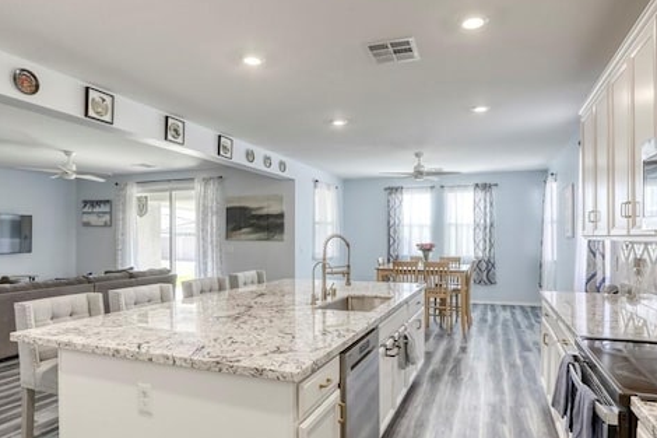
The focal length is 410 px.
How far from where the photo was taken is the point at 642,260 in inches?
112

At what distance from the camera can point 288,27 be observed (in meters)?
2.45

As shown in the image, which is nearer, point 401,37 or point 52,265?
point 401,37

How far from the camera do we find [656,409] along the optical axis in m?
1.10

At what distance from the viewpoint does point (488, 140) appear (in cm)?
523

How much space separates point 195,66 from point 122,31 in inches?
22.4

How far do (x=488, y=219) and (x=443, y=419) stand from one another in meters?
5.53

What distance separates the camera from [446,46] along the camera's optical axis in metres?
2.65

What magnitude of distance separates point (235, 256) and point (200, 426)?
5.74 m

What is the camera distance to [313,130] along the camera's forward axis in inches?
191

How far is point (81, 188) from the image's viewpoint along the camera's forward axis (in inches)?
346

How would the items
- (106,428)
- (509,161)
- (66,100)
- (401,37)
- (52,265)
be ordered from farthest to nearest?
(52,265) → (509,161) → (66,100) → (401,37) → (106,428)

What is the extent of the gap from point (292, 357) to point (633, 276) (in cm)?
284

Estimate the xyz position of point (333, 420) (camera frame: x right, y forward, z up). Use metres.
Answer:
(0.02, 1.70, -0.85)

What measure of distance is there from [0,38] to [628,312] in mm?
4178

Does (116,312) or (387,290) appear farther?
(387,290)

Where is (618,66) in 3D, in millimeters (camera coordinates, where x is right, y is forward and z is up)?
(1675, 2327, 875)

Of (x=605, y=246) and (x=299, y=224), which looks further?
(x=299, y=224)

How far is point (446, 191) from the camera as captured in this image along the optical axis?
26.8 feet

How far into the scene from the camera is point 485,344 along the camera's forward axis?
488 cm

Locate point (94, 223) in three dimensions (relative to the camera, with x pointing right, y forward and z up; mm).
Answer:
(-4808, 8660, -104)

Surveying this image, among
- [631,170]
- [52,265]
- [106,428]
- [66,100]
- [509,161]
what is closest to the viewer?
[106,428]

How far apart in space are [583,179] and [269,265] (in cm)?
494
